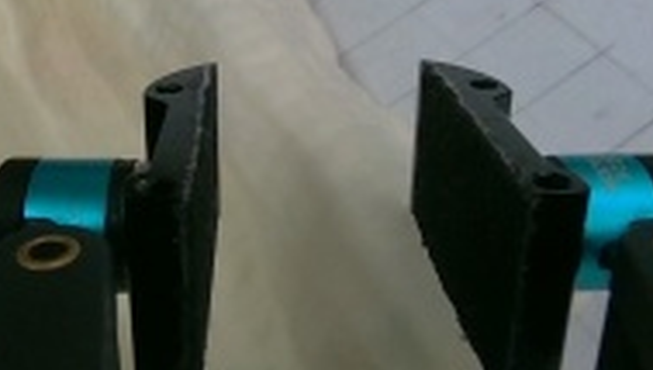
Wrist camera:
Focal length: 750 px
the spot at pixel (295,185) depth (from camera): 6.4 inches.
the spot at pixel (495,119) camera distance: 3.5 inches.
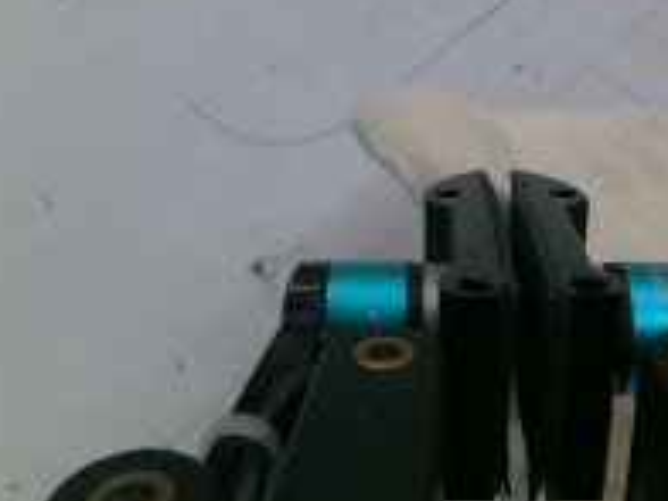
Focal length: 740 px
the spot at pixel (120,424) depth (from camera): 6.4 inches.
the spot at pixel (550,192) camera distance: 3.8 inches.
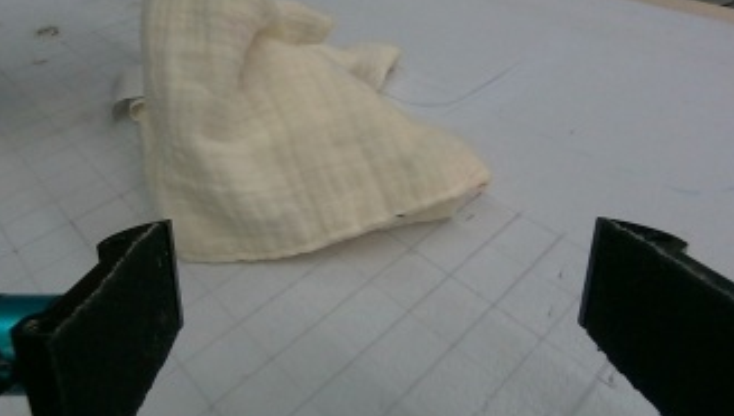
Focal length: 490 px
the spot at pixel (92,227) depth (from camera): 8.0 inches.
the spot at pixel (513,273) camera distance: 7.4 inches.
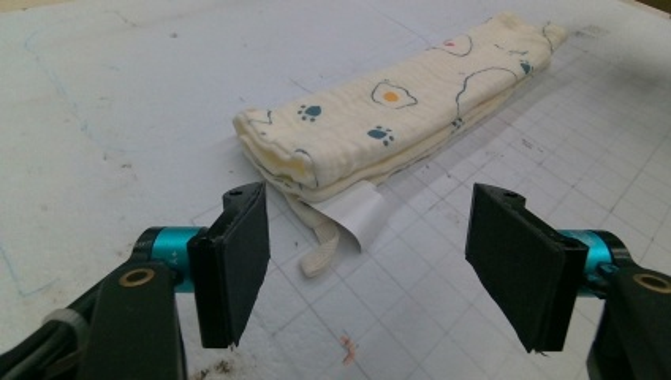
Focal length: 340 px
the spot at pixel (527,136) depth (from camera): 9.7 inches.
the spot at pixel (72,68) camera distance: 9.3 inches.
